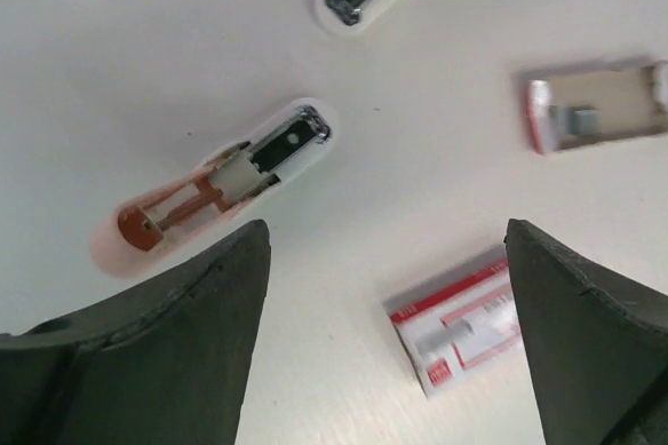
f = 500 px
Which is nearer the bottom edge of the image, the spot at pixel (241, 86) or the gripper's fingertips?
the gripper's fingertips
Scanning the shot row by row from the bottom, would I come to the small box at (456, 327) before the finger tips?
yes
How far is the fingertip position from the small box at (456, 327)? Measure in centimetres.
9.0
